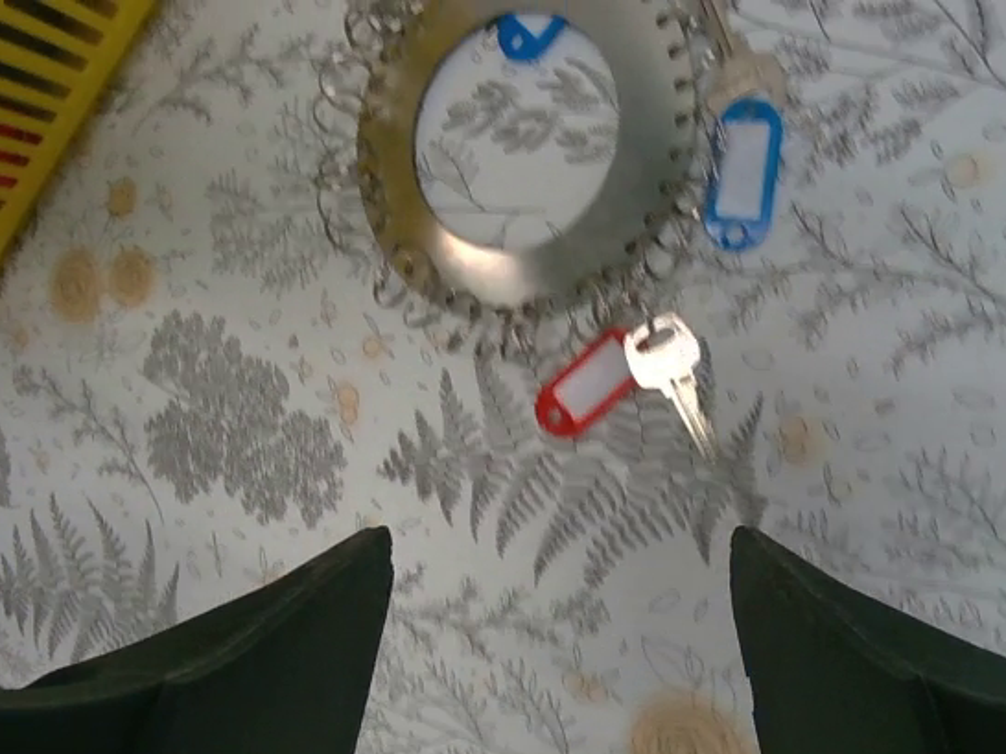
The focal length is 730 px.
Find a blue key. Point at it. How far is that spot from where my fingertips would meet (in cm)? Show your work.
Where the fingertips would meet: at (557, 543), depth ≈ 14.9 cm
Blue key: at (741, 188), depth ≈ 24.1 cm
Forward = object depth - fingertip depth = 24.1 - 14.9 = 9.2 cm
Right of the fingertips ≈ 6.1 cm
Down from the fingertips ≈ -10.7 cm
Total distance = √(forward² + right² + down²) = √(9.2² + 6.1² + (-10.7)²) = 15.4 cm
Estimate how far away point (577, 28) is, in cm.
25.8
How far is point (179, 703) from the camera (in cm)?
6.9
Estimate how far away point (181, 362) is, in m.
0.34
